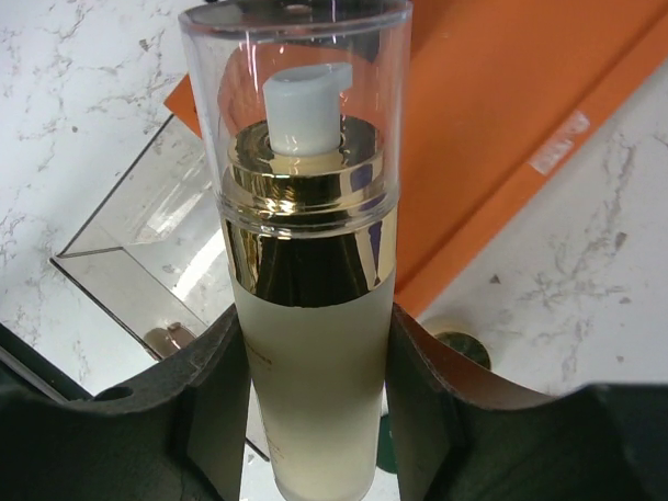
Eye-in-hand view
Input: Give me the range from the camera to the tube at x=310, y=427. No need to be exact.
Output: 0.13m.
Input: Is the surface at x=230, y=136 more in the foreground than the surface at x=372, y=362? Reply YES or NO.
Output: YES.
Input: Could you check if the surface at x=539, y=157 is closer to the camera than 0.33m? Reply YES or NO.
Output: YES.
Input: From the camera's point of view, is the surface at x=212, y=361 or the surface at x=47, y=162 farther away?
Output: The surface at x=47, y=162.
